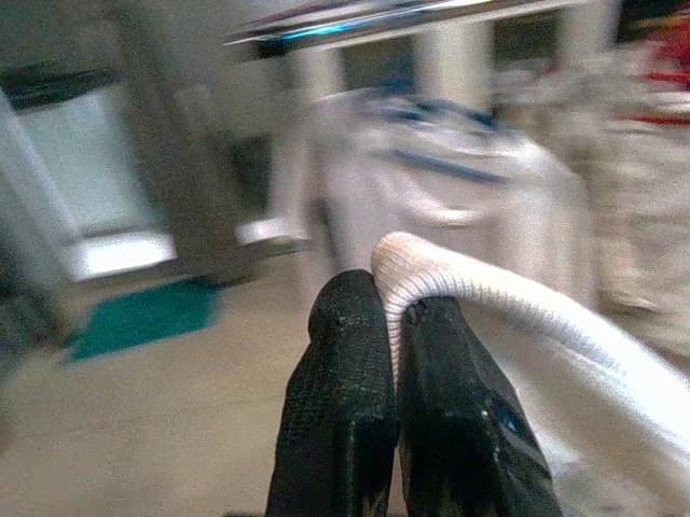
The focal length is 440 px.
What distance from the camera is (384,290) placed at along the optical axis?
79 millimetres

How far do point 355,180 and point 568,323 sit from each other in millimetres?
467

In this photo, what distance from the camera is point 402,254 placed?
0.084 meters

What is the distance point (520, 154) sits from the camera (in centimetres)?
41.4

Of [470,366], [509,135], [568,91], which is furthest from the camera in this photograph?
[568,91]

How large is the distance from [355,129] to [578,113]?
312 mm

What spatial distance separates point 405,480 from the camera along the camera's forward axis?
6.6 centimetres

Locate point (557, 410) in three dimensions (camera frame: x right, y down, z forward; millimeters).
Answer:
(43, 31, 89)

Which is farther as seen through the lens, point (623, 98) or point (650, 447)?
point (623, 98)

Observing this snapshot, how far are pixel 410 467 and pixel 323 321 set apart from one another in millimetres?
26

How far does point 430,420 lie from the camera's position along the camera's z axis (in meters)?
0.058

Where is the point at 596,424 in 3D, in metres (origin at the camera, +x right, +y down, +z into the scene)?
(0.050, 0.033, 0.086)

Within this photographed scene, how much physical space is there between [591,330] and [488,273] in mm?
21

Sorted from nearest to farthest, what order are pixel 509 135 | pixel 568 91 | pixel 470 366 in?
pixel 470 366
pixel 509 135
pixel 568 91

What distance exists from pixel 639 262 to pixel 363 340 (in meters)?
0.675

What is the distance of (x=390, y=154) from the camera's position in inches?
19.63

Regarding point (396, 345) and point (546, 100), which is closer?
point (396, 345)

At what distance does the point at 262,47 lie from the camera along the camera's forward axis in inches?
15.26

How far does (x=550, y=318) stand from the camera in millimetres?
78

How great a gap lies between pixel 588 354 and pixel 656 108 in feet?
1.966

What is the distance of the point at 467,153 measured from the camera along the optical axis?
1.491 ft

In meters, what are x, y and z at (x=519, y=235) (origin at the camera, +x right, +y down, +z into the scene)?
(0.178, -0.024, 0.450)

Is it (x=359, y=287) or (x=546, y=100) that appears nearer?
(x=359, y=287)
